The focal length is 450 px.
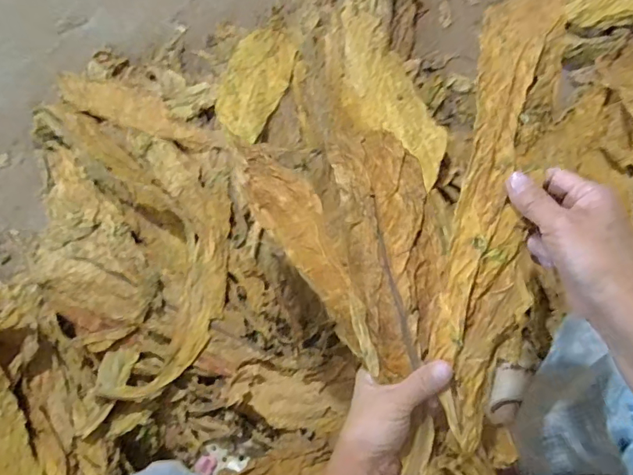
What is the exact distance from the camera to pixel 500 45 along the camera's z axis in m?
0.379

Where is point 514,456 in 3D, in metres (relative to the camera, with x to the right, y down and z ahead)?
(0.170, 0.188, 0.387)

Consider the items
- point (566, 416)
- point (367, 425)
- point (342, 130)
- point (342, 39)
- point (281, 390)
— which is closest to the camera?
point (367, 425)

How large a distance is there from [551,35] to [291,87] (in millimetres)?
454

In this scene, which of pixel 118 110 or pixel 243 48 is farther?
pixel 243 48

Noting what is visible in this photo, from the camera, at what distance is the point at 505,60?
0.371 meters

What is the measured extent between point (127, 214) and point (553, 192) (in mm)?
562

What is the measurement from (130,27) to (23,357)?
0.670 metres

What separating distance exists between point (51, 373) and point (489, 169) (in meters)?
0.564

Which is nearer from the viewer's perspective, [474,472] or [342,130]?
[474,472]

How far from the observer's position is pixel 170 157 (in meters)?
0.718

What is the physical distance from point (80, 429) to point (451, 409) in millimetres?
449

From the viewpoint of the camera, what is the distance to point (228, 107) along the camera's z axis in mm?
719

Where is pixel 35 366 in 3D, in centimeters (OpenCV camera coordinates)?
(-34.2, 15.7, 55.6)

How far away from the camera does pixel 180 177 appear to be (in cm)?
70.7

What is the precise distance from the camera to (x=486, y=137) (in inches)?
13.99

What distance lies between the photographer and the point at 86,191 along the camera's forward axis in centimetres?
67.7

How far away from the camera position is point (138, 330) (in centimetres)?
61.9

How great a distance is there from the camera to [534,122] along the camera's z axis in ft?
1.172

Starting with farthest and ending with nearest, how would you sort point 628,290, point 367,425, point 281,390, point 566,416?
point 281,390 → point 566,416 → point 367,425 → point 628,290

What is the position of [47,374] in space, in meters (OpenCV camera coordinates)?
(-0.334, 0.169, 0.568)

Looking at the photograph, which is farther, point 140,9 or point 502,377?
point 140,9

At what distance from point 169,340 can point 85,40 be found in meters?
0.625
